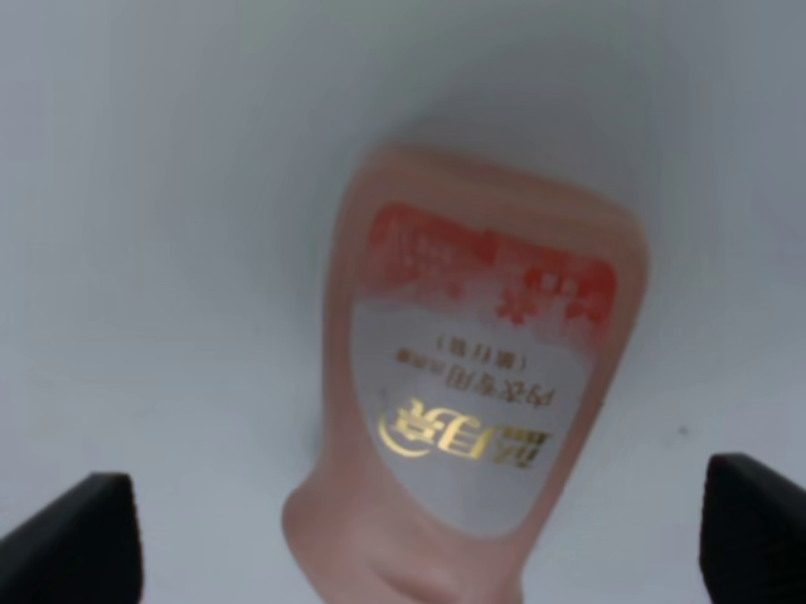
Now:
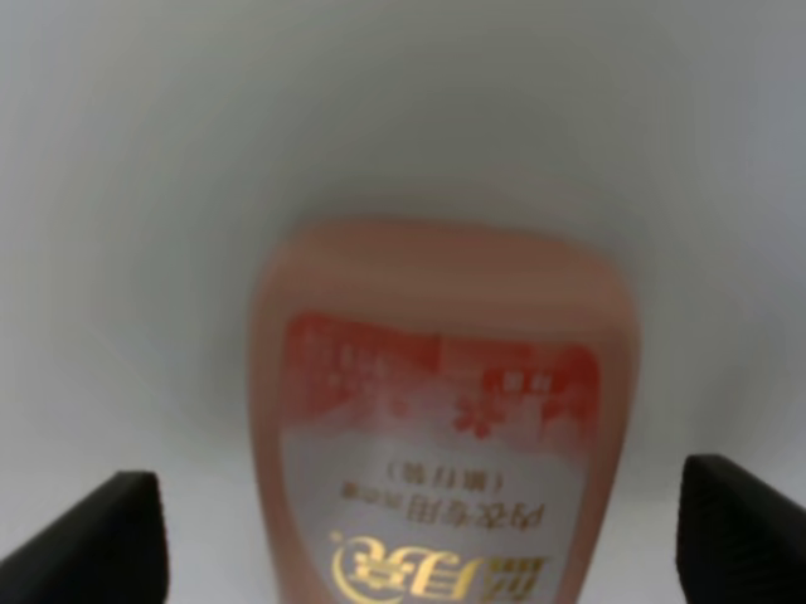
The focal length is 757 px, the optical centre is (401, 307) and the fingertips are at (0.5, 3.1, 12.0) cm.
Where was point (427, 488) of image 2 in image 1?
[466, 360]
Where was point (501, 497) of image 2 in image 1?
[523, 377]
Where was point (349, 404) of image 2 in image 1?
[416, 283]
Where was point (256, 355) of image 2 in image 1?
[343, 239]
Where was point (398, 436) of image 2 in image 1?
[451, 314]
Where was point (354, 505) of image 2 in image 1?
[405, 367]
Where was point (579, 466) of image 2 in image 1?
[587, 361]
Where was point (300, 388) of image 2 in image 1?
[379, 266]
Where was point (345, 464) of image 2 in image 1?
[404, 334]
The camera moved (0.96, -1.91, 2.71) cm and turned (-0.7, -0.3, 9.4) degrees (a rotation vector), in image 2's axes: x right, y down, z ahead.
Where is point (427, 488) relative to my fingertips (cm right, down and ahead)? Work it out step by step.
Same point in image 1: (466, 360)
Lens distortion: small
Corrected for the turn = (466, 360) rotated by (0.7, 0.3, -9.4) degrees = (477, 339)
Disparity in y = 339 - 488 = -149 px
Pixels from centre = 339 - 307 = 32 px
Depth = (focal length * move down - pixels from centre * move ahead) / disparity = (757 * (-1.91) - 32 * 2.71) / (-149) = (-1445.87 - 86.72) / (-149) = -1532.59 / (-149) = 10.3 cm
Right of the camera = (x - centre x) * depth / focal length = (427 - 401) * 10.3 / 757 = 0.4 cm
Down from the camera = (y - centre y) * depth / focal length = (488 - 307) * 10.3 / 757 = 2.5 cm
Offset = (right, down, depth) - fingertips = (0.4, 2.5, 10.3) - (0.5, 3.1, 12.0) = (-0.1, -0.6, -1.7) cm
Between the fingers? maybe
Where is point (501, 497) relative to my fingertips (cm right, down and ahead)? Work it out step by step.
Same point in image 1: (523, 377)
Lens distortion: small
Corrected for the turn = (523, 377) rotated by (0.7, 0.3, -9.4) degrees = (536, 347)
Disparity in y = 347 - 497 = -150 px
Pixels from centre = 347 - 307 = 40 px
Depth = (focal length * move down - pixels from centre * move ahead) / disparity = (757 * (-1.91) - 40 * 2.71) / (-150) = (-1445.87 - 108.4) / (-150) = -1554.27 / (-150) = 10.4 cm
Right of the camera = (x - centre x) * depth / focal length = (501 - 401) * 10.4 / 757 = 1.4 cm
Down from the camera = (y - centre y) * depth / focal length = (497 - 307) * 10.4 / 757 = 2.6 cm
Offset = (right, down, depth) - fingertips = (1.4, 2.6, 10.4) - (0.5, 3.1, 12.0) = (0.9, -0.5, -1.6) cm
Between the fingers? maybe
